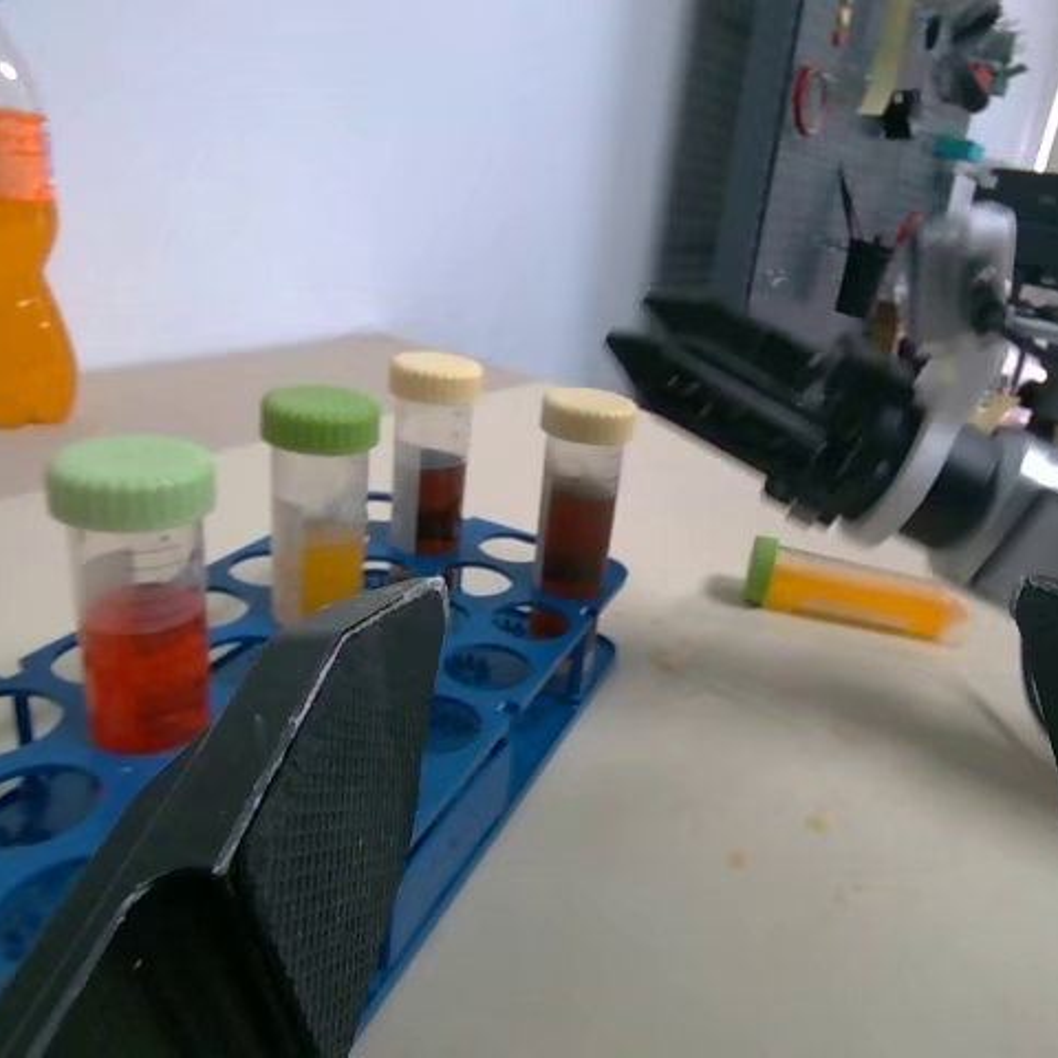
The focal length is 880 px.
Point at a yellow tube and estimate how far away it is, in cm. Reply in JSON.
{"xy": [854, 594], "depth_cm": 43.9}
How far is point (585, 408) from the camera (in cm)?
29.9
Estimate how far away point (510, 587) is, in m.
0.327
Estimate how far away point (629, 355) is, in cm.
30.1
